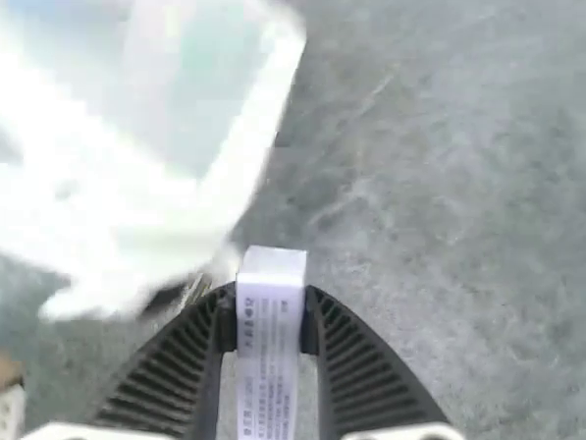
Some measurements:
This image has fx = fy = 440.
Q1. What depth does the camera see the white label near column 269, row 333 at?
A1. 0.122 metres

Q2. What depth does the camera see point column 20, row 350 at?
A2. 0.283 metres

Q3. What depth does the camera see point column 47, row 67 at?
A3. 0.276 metres

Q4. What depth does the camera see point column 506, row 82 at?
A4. 0.278 metres

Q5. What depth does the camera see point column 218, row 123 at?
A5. 0.277 metres

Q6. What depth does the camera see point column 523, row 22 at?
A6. 0.278 metres

